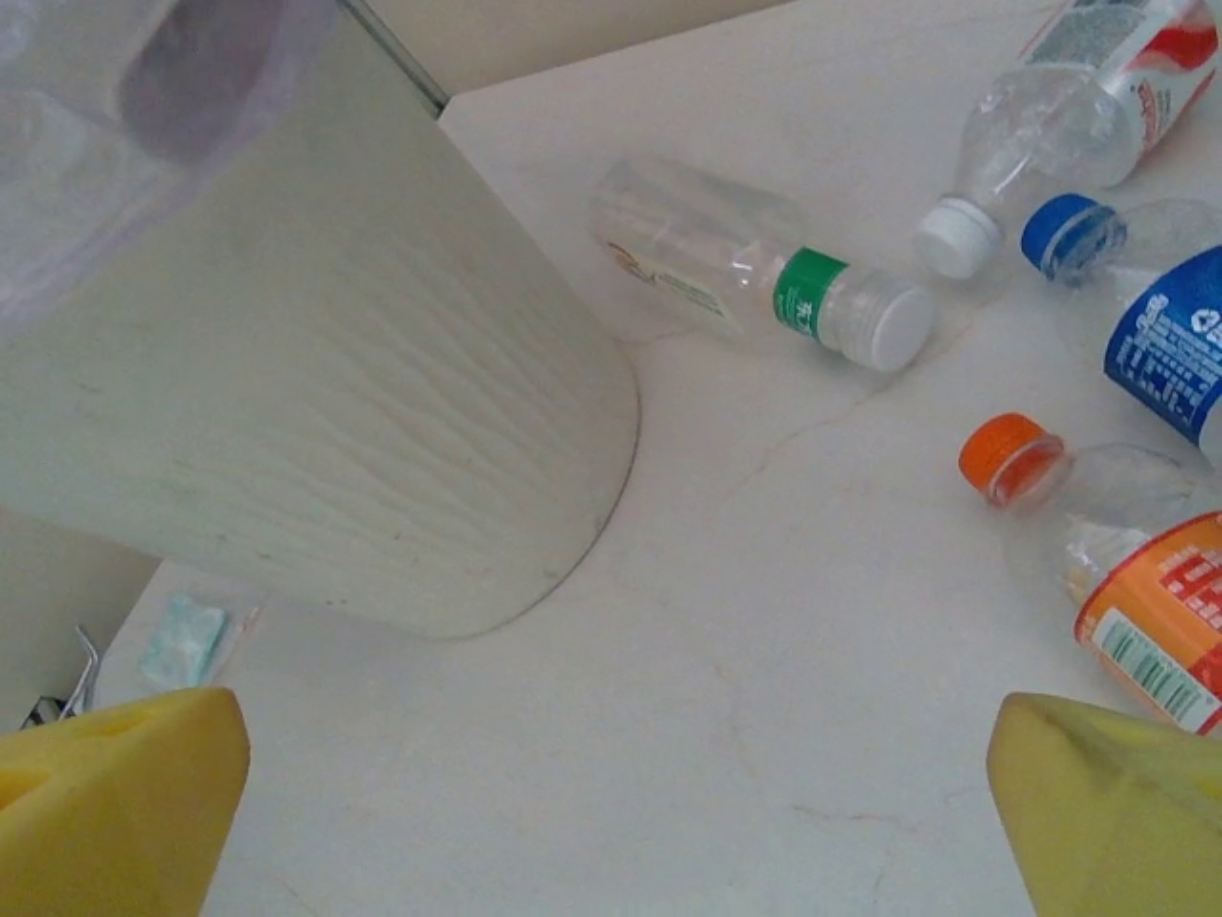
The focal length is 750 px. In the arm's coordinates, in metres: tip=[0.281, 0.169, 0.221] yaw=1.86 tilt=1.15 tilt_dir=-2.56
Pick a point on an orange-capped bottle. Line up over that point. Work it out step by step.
Orange-capped bottle: at (1127, 564)
Where the gripper would land: (968, 875)
Gap right in the image ≈ 0.070 m
Gap up in the image ≈ 0.068 m
Image right, in the arm's axes = (cos(yaw), sin(yaw)) = (cos(1.86), sin(1.86)) = (-0.285, 0.958)
Image up, in the arm's axes = (-sin(yaw), cos(yaw)) = (-0.958, -0.285)
Move = gap right * image right + gap up * image up = 0.070 * (-0.285, 0.958) + 0.068 * (-0.958, -0.285) = (-0.085, 0.048) m
Goal = tip + move = (0.281, 0.169) + (-0.085, 0.048) = (0.196, 0.217) m
Length of the move = sqrt((-0.085)^2 + 0.048^2) = 0.098 m
Lined up already (within 0.02 m)? 0.098 >= 0.02, so no
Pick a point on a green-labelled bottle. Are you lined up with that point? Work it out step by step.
Green-labelled bottle: at (764, 268)
Where the gripper would land: (968, 875)
Gap right in the image ≈ -0.018 m
Gap up in the image ≈ 0.246 m
Image right, in the arm's axes = (cos(yaw), sin(yaw)) = (cos(1.86), sin(1.86)) = (-0.285, 0.958)
Image up, in the arm's axes = (-sin(yaw), cos(yaw)) = (-0.958, -0.285)
Move = gap right * image right + gap up * image up = -0.018 * (-0.285, 0.958) + 0.246 * (-0.958, -0.285) = (-0.231, -0.087) m
Goal = tip + move = (0.281, 0.169) + (-0.231, -0.087) = (0.050, 0.082) m
Length of the move = sqrt((-0.231)^2 + (-0.087)^2) = 0.247 m
Lined up (within 0.02 m)? 0.247 >= 0.02, so no
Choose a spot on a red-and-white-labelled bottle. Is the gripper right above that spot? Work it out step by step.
Red-and-white-labelled bottle: at (1098, 77)
Where the gripper would land: (968, 875)
Gap right in the image ≈ 0.125 m
Gap up in the image ≈ 0.254 m
Image right, in the arm's axes = (cos(yaw), sin(yaw)) = (cos(1.86), sin(1.86)) = (-0.285, 0.958)
Image up, in the arm's axes = (-sin(yaw), cos(yaw)) = (-0.958, -0.285)
Move = gap right * image right + gap up * image up = 0.125 * (-0.285, 0.958) + 0.254 * (-0.958, -0.285) = (-0.279, 0.047) m
Goal = tip + move = (0.281, 0.169) + (-0.279, 0.047) = (0.002, 0.216) m
Length of the move = sqrt((-0.279)^2 + 0.047^2) = 0.283 m
Lined up (within 0.02 m)? 0.283 >= 0.02, so no
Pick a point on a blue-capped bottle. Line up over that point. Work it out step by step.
Blue-capped bottle: at (1146, 316)
Where the gripper would land: (968, 875)
Gap right in the image ≈ 0.102 m
Gap up in the image ≈ 0.148 m
Image right, in the arm's axes = (cos(yaw), sin(yaw)) = (cos(1.86), sin(1.86)) = (-0.285, 0.958)
Image up, in the arm's axes = (-sin(yaw), cos(yaw)) = (-0.958, -0.285)
Move = gap right * image right + gap up * image up = 0.102 * (-0.285, 0.958) + 0.148 * (-0.958, -0.285) = (-0.171, 0.056) m
Goal = tip + move = (0.281, 0.169) + (-0.171, 0.056) = (0.110, 0.225) m
Length of the move = sqrt((-0.171)^2 + 0.056^2) = 0.180 m
Lined up already (within 0.02 m)? 0.180 >= 0.02, so no
